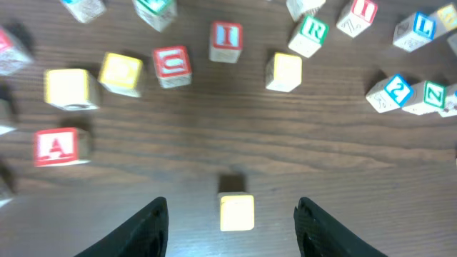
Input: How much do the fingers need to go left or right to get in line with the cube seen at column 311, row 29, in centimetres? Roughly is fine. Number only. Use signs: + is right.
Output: 9
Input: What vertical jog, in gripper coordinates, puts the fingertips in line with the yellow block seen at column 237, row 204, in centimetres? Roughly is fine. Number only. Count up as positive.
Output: -8
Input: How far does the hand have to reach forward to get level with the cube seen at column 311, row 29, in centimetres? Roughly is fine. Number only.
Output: 21
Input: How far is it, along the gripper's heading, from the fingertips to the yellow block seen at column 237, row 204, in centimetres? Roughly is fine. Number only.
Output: 9
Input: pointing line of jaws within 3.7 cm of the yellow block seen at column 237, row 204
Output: no
